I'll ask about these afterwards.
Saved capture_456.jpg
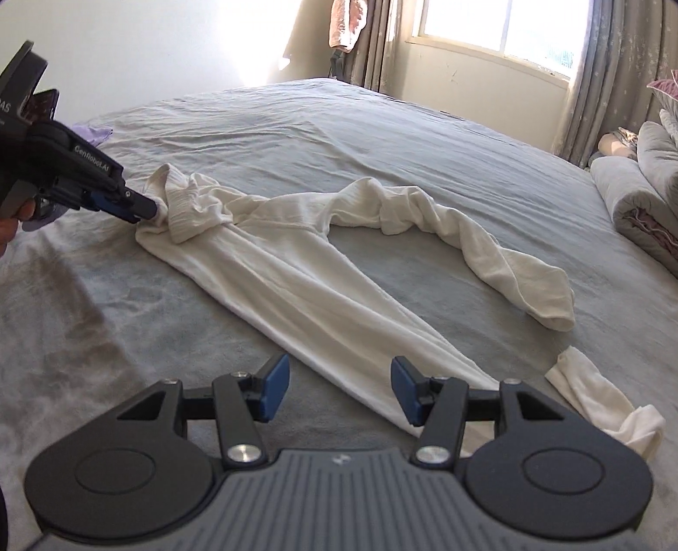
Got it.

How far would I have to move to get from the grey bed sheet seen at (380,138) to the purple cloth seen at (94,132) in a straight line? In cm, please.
65.4 centimeters

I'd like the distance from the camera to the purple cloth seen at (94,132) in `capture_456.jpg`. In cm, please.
52.1 centimeters

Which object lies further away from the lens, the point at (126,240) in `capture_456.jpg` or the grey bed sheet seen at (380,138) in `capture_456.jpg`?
the grey bed sheet seen at (380,138) in `capture_456.jpg`

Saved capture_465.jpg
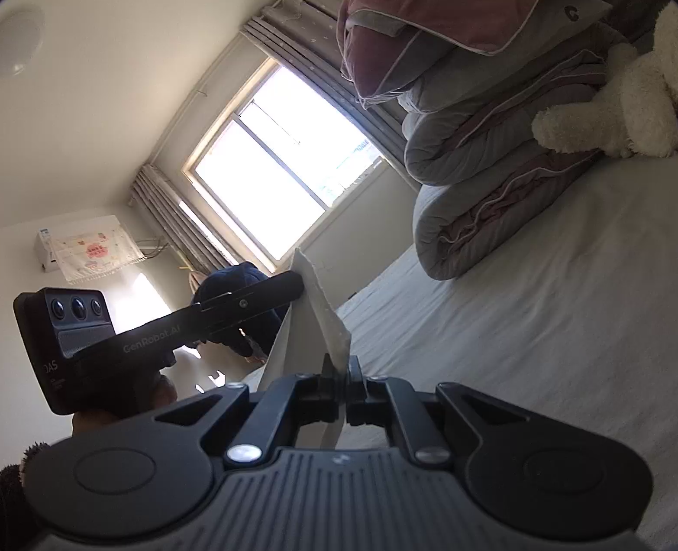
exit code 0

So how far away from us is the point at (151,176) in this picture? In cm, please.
252.6 centimeters

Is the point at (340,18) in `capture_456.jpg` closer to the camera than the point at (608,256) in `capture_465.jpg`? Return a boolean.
false

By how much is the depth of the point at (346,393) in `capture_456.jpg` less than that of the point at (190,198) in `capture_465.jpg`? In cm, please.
250.1 centimeters

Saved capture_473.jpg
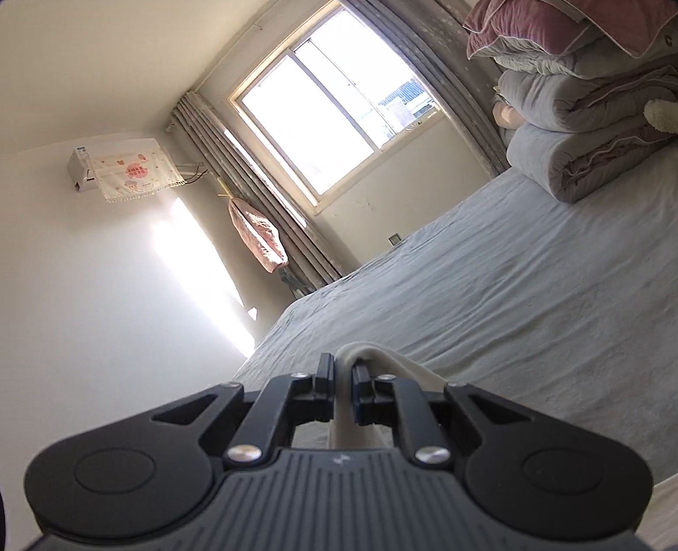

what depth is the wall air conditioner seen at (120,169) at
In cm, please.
182.3 centimeters

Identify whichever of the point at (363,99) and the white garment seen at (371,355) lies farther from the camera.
the point at (363,99)

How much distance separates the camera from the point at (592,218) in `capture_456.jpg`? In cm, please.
51.4 centimeters

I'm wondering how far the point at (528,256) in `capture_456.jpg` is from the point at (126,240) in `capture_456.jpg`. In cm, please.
37.3 centimeters

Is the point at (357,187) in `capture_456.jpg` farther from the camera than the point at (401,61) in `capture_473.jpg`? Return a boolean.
false

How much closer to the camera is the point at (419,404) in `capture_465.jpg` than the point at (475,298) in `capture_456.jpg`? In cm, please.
17.9 centimeters

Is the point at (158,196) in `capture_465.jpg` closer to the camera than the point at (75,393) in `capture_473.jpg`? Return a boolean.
false

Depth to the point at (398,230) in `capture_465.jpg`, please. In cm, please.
229.4 centimeters

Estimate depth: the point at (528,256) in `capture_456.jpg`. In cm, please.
25.9 centimeters

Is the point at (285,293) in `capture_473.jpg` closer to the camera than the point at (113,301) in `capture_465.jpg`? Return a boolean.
false

